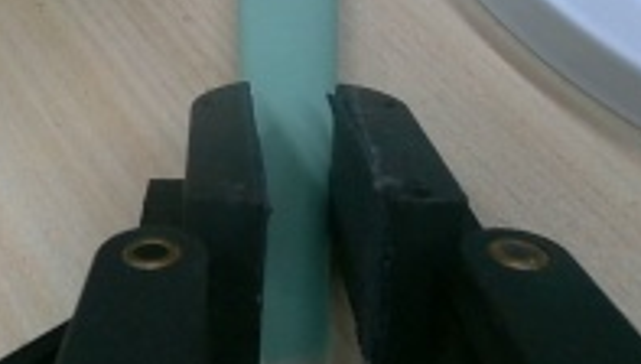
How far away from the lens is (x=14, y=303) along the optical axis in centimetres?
11.0

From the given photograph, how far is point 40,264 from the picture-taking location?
0.112 m

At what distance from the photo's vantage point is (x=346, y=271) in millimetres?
87

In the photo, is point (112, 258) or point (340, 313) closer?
point (112, 258)

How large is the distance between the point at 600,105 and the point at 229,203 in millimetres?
80

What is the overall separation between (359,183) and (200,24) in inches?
2.43

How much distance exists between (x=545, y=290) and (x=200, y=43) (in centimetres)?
8.0

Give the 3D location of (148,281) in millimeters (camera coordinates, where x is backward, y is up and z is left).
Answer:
(-64, -9, 16)

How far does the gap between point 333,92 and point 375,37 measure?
0.034 m

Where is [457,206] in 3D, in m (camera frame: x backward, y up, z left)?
(-0.073, -0.002, -0.013)

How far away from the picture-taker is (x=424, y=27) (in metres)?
0.130

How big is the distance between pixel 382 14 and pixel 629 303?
62mm

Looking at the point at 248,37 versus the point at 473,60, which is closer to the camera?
the point at 248,37

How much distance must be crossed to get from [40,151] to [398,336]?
0.073 m

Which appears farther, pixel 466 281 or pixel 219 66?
pixel 219 66

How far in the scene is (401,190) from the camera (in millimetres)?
73

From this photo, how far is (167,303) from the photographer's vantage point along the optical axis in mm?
61

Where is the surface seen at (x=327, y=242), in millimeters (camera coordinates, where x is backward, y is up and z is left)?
(-93, -8, -1)

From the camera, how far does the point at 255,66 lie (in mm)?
99

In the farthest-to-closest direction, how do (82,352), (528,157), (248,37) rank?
(528,157) → (248,37) → (82,352)

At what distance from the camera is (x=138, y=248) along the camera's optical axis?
0.068 m

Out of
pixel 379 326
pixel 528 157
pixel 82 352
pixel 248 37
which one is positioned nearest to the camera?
pixel 82 352

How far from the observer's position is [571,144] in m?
0.123
